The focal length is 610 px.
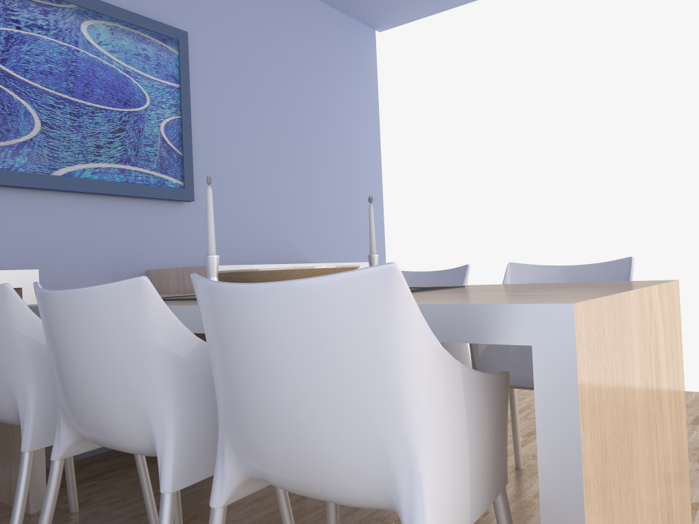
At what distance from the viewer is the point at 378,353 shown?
85cm

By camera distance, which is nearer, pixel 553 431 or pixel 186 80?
pixel 553 431

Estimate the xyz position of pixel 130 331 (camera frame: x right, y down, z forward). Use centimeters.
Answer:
(-43, 14, 119)

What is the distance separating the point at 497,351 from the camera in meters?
2.15

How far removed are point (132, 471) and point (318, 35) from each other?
3.07 meters

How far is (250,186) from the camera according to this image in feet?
11.9

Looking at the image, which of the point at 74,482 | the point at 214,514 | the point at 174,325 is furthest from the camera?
the point at 74,482

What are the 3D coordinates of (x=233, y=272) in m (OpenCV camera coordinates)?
(-0.34, 0.03, 1.75)

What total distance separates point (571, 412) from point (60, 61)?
260 cm

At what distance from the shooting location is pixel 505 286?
1.78 metres

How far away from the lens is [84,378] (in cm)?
126

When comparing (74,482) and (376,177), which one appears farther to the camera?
(376,177)

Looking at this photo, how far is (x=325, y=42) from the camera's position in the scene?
428 centimetres

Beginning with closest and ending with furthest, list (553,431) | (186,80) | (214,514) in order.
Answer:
(553,431)
(214,514)
(186,80)

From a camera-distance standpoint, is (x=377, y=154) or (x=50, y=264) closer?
(x=50, y=264)

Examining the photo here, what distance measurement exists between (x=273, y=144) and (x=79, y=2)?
4.51 feet

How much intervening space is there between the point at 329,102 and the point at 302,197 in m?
0.78

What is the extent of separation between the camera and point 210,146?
339 cm

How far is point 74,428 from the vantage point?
1409mm

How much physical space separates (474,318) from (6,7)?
2449 mm

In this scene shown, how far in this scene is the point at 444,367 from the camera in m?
0.92

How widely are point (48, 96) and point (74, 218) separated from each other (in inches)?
21.1

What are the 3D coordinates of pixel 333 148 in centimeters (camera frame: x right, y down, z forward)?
(-11, -81, 430)
